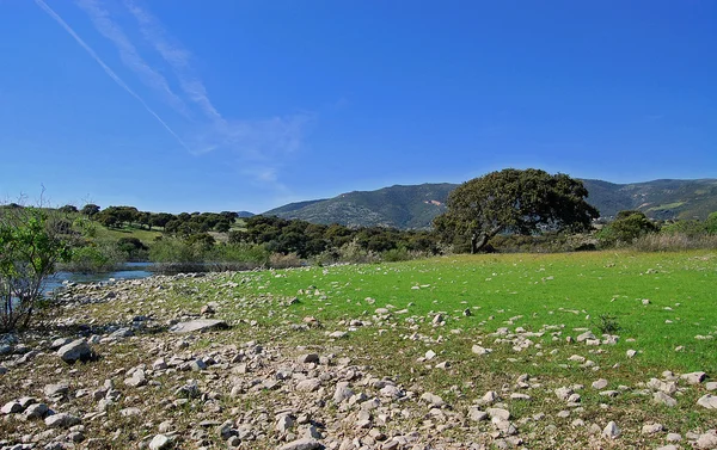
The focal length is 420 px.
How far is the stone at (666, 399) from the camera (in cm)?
473.0
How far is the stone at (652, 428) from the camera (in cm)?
410.9
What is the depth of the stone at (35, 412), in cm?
546.5
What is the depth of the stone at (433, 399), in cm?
525.4
